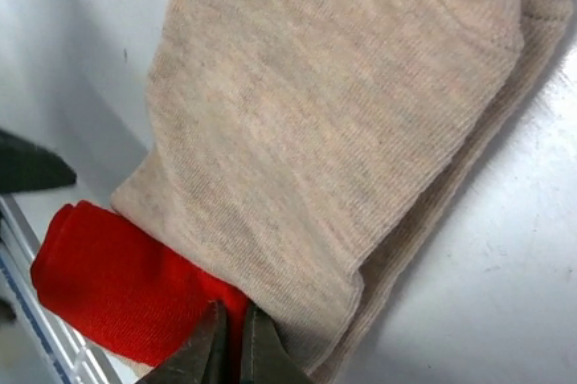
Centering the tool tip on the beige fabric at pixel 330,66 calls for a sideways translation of 1.8 cm to the right.
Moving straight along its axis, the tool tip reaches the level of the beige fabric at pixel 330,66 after 0.6 cm.
